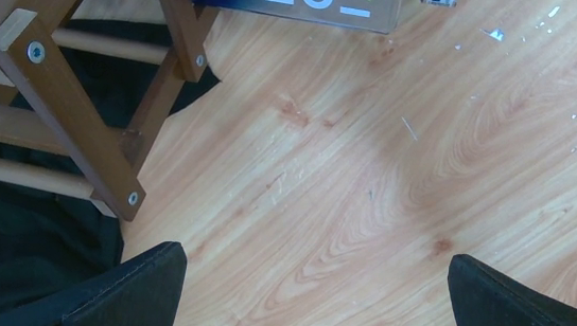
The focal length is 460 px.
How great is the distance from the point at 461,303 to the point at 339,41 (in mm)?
277

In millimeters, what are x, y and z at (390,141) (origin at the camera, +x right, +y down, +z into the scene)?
(84, -18, 374)

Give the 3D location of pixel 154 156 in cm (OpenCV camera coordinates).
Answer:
(-12.1, -0.6, 42.5)

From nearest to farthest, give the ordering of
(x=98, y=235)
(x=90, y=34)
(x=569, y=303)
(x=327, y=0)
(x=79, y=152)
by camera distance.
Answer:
(x=79, y=152) < (x=327, y=0) < (x=90, y=34) < (x=569, y=303) < (x=98, y=235)

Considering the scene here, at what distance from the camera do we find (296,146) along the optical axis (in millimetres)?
393

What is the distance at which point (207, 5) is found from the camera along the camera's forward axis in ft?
1.052

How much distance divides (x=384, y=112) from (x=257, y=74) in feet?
0.361

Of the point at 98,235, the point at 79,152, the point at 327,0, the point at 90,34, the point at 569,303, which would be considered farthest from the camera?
the point at 98,235

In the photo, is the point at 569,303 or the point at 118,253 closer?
the point at 569,303

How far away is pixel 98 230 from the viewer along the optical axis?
1.416 ft

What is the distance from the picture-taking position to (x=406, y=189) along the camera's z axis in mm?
378

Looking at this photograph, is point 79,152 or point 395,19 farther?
point 395,19

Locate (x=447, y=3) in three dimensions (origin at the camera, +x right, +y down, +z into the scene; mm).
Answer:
(96, -96, 277)

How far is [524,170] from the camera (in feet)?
1.157

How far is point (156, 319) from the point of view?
12.3 centimetres

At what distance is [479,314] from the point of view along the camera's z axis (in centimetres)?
11.3

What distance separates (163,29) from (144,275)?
0.321 metres

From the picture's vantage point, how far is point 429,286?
1.275 feet

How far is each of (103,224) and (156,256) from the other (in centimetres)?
32.8

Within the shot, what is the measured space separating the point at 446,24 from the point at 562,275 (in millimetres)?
227

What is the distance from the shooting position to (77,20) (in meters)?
0.413

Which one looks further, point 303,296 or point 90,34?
point 303,296

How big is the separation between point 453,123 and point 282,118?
13.9 cm
